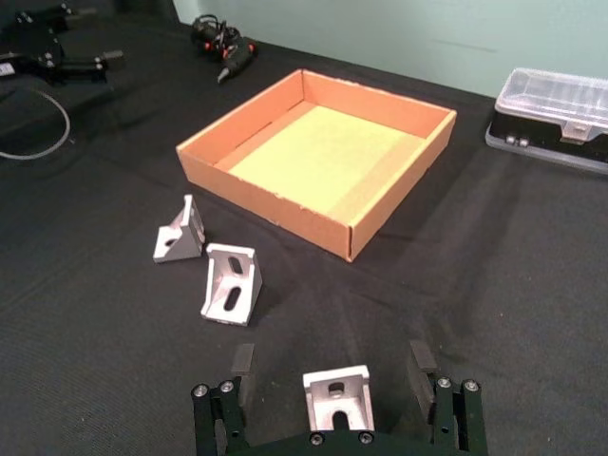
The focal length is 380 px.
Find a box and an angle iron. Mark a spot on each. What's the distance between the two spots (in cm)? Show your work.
Box: at (285, 213), depth ≈ 31.4 cm
Angle iron: at (337, 398), depth ≈ 21.1 cm
Difference in the image plane ≈ 11.5 cm
Depth difference = 31.4 - 21.1 = 10.3 cm
Straight-line distance = √(difference in the image plane² + depth difference²) = √(11.5² + 10.3²) = 15.4 cm
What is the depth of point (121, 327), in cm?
27.4
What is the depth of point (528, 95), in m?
0.370
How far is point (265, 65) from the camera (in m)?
0.580
